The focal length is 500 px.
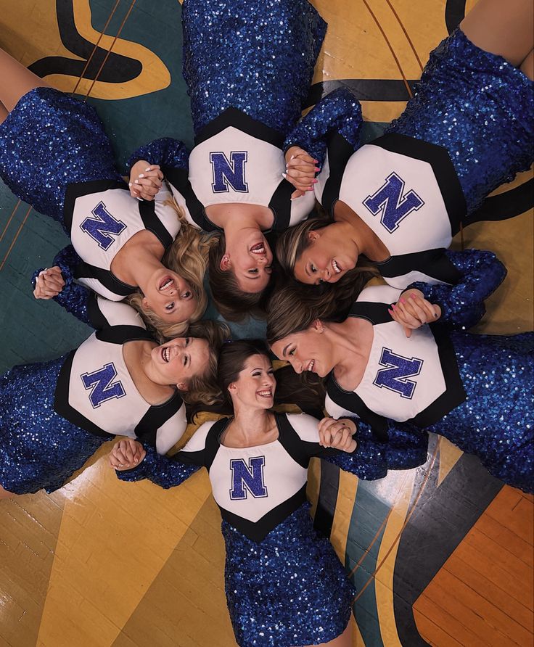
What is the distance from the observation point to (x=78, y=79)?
8.29 ft

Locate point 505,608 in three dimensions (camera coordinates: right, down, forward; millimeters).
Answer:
(996, 1193, 2078)

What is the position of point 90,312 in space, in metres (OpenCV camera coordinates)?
(-0.78, -0.05, 2.21)

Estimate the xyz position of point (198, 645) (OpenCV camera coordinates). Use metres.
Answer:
(-0.32, 1.49, 2.30)

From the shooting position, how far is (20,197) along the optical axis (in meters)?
2.28

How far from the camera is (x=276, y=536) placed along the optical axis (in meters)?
2.03

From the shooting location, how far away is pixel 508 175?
183 cm

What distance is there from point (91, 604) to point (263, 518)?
1.08 metres

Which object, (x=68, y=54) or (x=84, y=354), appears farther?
(x=68, y=54)

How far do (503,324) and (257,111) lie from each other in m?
1.36

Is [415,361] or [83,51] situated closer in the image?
[415,361]

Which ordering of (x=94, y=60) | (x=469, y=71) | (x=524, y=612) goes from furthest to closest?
(x=94, y=60)
(x=524, y=612)
(x=469, y=71)

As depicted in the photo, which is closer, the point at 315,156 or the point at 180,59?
the point at 315,156

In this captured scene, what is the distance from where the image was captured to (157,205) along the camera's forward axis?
2.14m

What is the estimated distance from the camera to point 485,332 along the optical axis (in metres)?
2.17

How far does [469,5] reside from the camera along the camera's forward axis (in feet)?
7.12

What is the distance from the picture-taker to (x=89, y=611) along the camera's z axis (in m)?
2.41

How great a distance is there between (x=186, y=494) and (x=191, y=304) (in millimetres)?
958

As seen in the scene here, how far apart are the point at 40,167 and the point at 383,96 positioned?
155 centimetres

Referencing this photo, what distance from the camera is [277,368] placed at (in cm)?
232

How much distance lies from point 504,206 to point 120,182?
1.66 metres

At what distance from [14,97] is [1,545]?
2.19 metres

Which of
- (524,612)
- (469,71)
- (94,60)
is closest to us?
(469,71)
